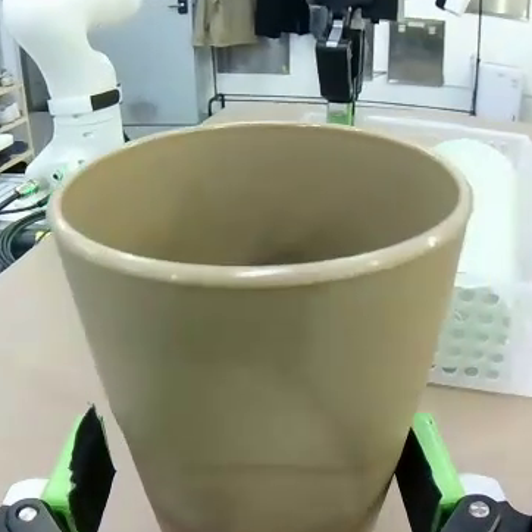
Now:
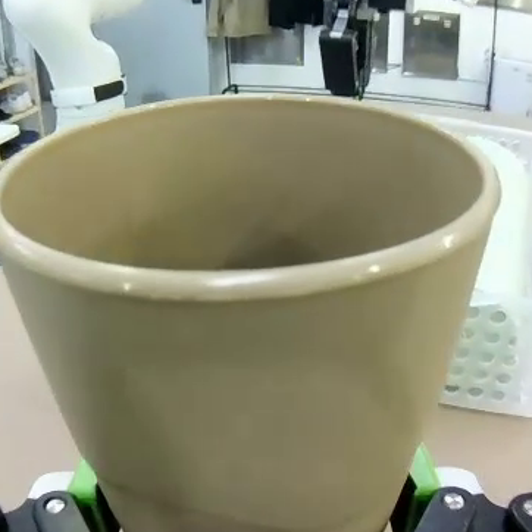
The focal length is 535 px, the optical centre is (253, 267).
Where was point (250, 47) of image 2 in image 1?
[236, 57]
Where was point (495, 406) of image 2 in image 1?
[491, 385]
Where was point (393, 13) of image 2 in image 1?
[381, 22]
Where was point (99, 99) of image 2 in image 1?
[95, 108]
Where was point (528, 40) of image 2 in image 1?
[512, 45]
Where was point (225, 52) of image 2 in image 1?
[211, 61]
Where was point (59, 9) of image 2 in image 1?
[57, 19]
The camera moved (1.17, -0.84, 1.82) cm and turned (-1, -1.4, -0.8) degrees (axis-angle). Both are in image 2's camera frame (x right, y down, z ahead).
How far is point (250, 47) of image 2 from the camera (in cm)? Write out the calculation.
Match in image 1: (236, 57)
Lens distortion: too large to triangulate
Estimated depth ≈ 372.7 cm
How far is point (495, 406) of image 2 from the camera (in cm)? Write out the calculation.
Match in image 1: (491, 385)
Lens distortion: too large to triangulate
Estimated depth ≈ 24.2 cm
